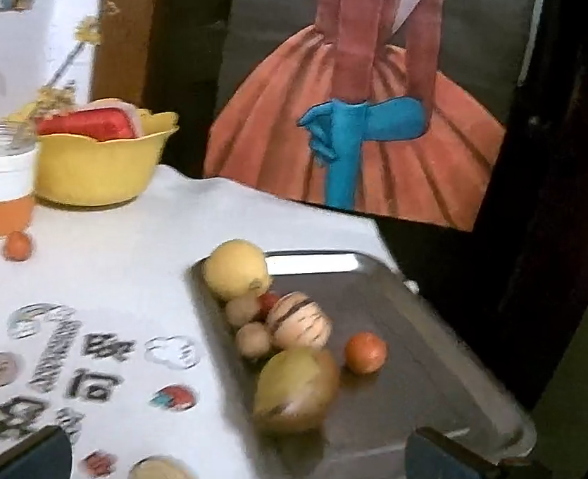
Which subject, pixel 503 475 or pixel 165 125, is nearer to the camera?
pixel 503 475

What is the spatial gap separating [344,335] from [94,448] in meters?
0.239

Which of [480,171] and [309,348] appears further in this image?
[480,171]

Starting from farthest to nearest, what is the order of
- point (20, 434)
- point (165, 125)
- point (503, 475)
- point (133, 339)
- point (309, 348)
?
1. point (165, 125)
2. point (133, 339)
3. point (309, 348)
4. point (20, 434)
5. point (503, 475)

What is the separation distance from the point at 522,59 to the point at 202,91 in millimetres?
661

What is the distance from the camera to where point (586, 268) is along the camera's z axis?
2.952ft

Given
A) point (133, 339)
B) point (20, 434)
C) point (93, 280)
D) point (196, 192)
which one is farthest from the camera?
point (196, 192)

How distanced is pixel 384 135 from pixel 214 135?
332 millimetres

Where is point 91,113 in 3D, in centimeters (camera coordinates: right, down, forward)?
(-22.9, -15.0, 56.0)

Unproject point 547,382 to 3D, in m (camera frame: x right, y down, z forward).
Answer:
(0.530, 0.274, 0.959)

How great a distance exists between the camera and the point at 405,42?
947 mm

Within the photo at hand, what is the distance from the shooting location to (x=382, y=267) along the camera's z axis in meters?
0.545

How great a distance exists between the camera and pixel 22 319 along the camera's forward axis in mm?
367

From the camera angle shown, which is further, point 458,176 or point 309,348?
point 458,176

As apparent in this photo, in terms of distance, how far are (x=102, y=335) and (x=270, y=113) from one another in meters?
0.677

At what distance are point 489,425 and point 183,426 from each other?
8.81 inches

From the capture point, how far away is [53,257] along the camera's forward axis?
1.535ft

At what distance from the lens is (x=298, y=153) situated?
39.71 inches

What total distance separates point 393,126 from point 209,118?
14.10 inches

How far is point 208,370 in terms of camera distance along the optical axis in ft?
1.201

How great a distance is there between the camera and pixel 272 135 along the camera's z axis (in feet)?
3.237

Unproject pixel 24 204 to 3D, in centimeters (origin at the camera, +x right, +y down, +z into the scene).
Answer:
(-27.2, -4.2, 48.2)

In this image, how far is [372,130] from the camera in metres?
1.009
